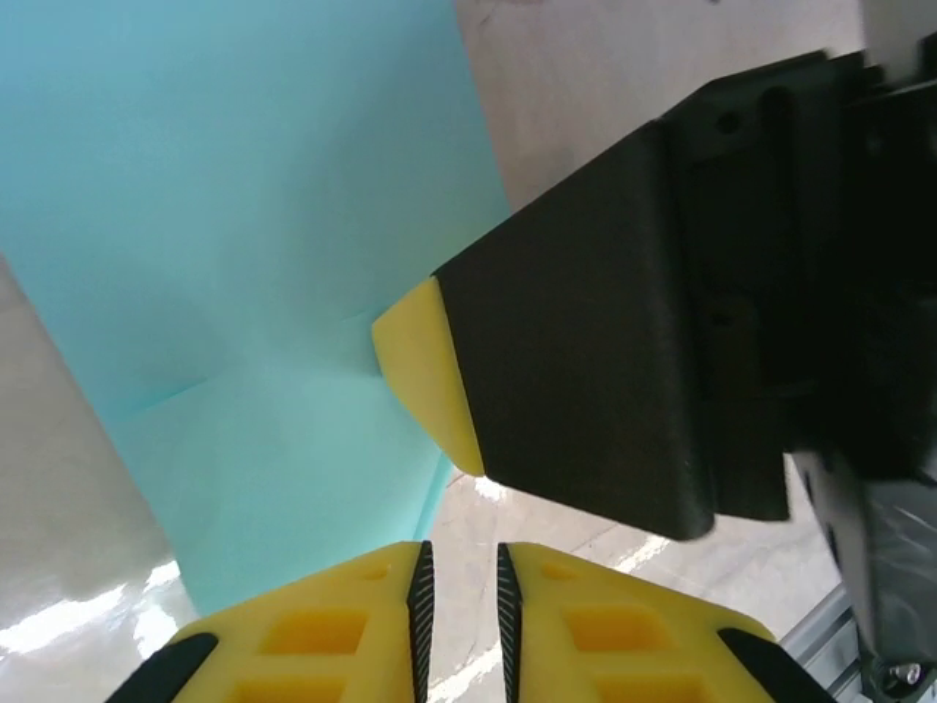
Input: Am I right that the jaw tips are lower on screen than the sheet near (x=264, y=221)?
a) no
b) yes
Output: b
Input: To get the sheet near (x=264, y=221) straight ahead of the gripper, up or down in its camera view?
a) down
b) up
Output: b
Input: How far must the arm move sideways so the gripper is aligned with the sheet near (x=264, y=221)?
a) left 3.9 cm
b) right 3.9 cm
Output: a
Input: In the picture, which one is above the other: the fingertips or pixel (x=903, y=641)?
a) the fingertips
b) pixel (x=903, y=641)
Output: a
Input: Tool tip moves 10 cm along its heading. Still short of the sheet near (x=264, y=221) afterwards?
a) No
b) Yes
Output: a
